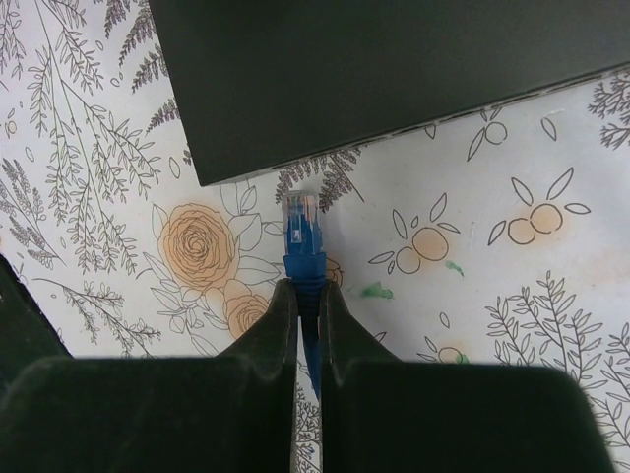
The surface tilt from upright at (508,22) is 83°.
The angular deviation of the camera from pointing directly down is 23°.
